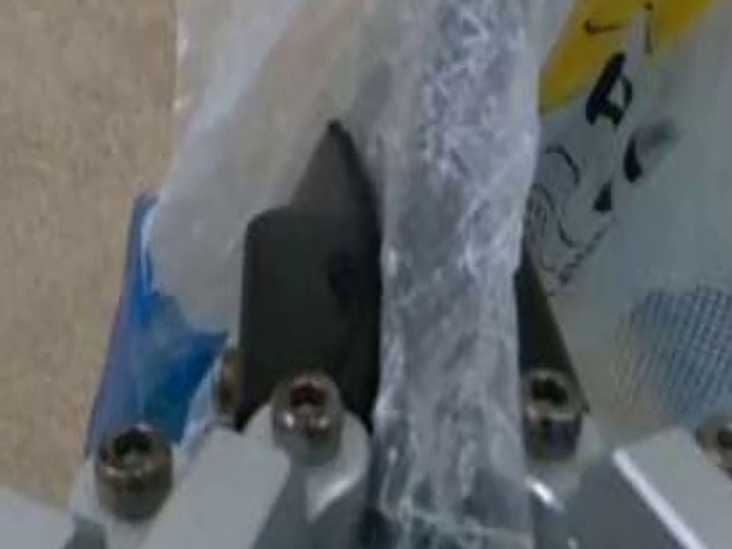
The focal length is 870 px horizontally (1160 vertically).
The camera sees the surface at <109, 139> at a depth of 43.8 centimetres.
Measured from the camera, the surface at <387, 526> is 9.3 centimetres away.
From the lens, the surface at <716, 8> is about 17.3 centimetres away.
The surface at <335, 426> appears at a camera distance of 9.4 centimetres.
The range from the camera to the surface at <292, 100> is 12.9 centimetres.
The z-distance from the camera to the surface at <276, 341> is 10.5 centimetres.
Looking through the camera, the surface at <492, 368> is about 9.3 centimetres away.
